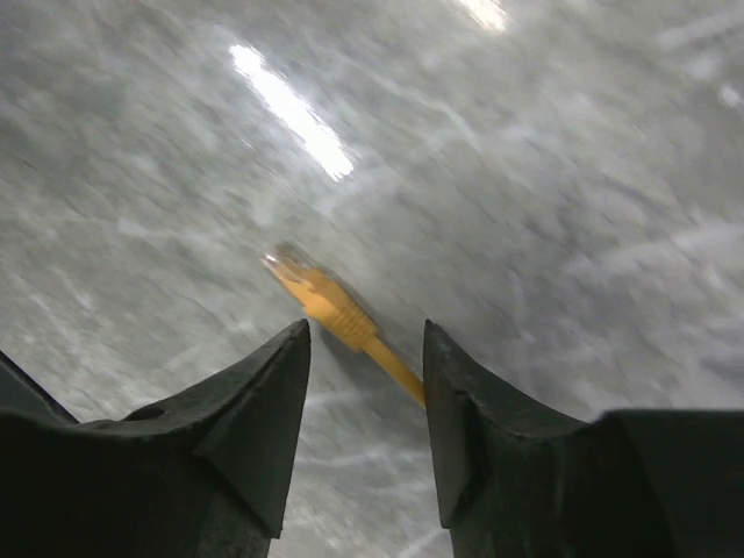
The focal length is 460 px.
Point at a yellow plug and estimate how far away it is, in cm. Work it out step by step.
Pixel: (327, 302)
Endpoints: (338, 336), (362, 312)
Apparent span = √((362 − 338)² + (336 − 312)²) = 34 px
Real span ≈ 1.1 cm
Depth = focal length × real span ÷ apparent span = 460 × 1.1 ÷ 34 = 14.9 cm
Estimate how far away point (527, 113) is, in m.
0.12
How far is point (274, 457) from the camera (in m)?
0.10
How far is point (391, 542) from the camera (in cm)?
18.8
